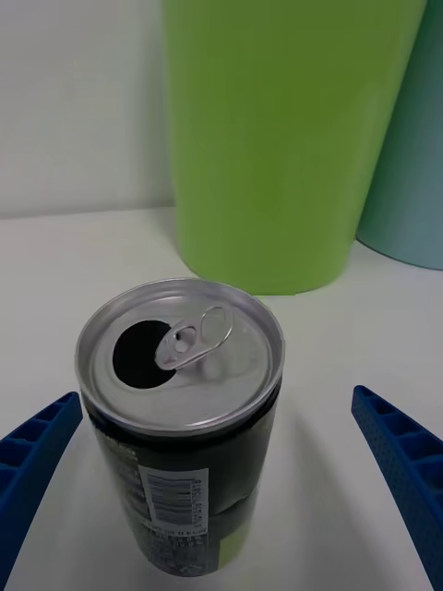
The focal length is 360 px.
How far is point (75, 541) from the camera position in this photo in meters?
0.146

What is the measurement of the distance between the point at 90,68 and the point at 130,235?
0.145 m

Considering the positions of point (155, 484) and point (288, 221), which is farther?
point (288, 221)

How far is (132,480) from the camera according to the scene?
92 mm

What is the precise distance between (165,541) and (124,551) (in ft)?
0.145

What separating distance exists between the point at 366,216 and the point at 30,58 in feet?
1.032

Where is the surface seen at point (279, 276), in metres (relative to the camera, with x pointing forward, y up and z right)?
(0.269, 0.015, 0.044)

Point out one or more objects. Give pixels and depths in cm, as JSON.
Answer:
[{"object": "can", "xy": [180, 420], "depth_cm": 7.8}, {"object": "light blue bin", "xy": [410, 186], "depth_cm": 28.4}, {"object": "green bin", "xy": [276, 138], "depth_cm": 20.6}]

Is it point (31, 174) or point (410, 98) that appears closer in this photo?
point (410, 98)

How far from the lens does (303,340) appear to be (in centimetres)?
24.4

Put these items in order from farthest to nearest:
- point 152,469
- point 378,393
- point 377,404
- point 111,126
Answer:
point 111,126 > point 378,393 > point 377,404 > point 152,469

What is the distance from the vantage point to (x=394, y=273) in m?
0.310

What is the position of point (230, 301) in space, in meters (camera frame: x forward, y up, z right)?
(0.110, -0.001, 0.003)

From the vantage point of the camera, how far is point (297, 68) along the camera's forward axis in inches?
7.20

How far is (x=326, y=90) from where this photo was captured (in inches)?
7.48

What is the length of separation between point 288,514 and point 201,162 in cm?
20.0

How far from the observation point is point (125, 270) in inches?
11.99

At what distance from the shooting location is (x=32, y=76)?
30.3 centimetres
